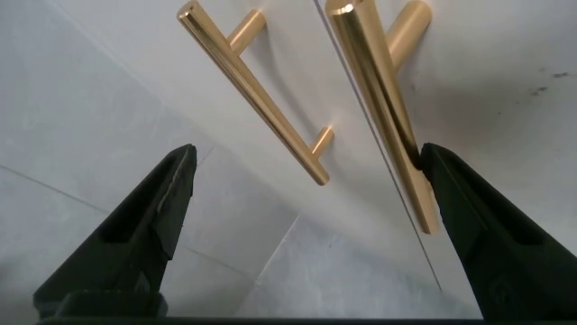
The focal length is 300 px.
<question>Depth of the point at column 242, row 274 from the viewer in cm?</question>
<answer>73.1</answer>
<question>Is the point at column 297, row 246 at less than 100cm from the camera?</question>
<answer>yes</answer>
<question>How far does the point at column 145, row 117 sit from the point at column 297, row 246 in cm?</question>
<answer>53.9</answer>
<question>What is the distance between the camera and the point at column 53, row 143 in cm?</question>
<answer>40.8</answer>
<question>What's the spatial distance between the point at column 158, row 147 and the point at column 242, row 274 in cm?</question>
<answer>39.6</answer>
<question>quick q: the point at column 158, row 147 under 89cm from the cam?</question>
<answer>yes</answer>
